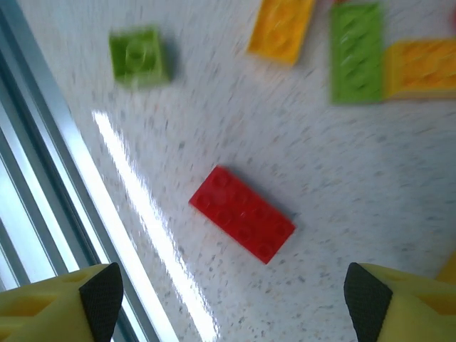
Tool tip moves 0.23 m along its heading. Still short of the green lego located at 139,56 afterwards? no
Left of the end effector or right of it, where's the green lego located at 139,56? left
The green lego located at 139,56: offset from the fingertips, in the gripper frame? 0.060 m to the left, then 0.061 m up, then 0.125 m forward
